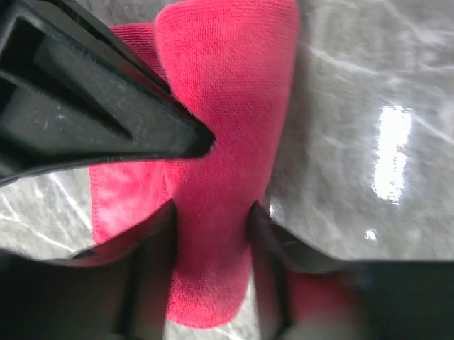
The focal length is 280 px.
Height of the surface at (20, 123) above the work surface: 8 cm
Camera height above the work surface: 15 cm
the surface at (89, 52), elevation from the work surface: 7 cm
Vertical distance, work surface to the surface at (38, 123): 7 cm
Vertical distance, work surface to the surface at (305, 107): 0 cm
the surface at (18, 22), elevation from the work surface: 8 cm
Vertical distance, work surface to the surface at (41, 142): 7 cm
